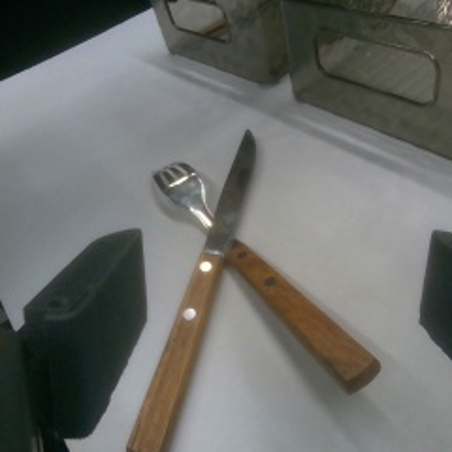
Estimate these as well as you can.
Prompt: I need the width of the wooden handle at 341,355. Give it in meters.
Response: About 0.015 meters

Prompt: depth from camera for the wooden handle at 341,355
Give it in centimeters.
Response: About 14.9 centimeters

